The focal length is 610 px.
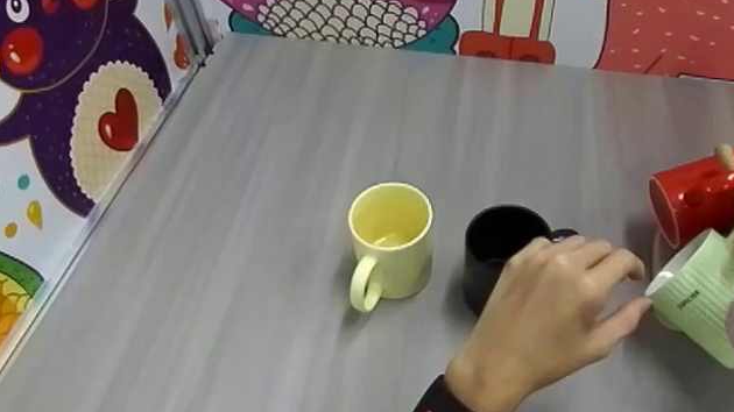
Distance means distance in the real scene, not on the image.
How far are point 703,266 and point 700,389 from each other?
0.437 feet

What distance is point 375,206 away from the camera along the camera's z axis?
592 mm

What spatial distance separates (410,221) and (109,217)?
1.247 feet

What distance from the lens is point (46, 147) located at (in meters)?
0.721

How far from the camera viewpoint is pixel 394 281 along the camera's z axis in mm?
619

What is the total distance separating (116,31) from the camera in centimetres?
80.8

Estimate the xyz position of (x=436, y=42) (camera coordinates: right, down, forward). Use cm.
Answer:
(10.1, -23.6, 86.1)

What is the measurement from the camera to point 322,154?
0.772 m

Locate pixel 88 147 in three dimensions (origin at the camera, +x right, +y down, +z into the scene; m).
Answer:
(-0.343, -0.074, 0.791)

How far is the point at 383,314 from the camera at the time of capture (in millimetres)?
632

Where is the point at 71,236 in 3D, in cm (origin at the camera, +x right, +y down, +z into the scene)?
(-36.0, 3.5, 79.2)

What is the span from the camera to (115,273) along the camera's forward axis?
2.302 ft

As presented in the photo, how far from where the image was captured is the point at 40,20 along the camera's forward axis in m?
0.685

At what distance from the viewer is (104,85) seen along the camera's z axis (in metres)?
0.797
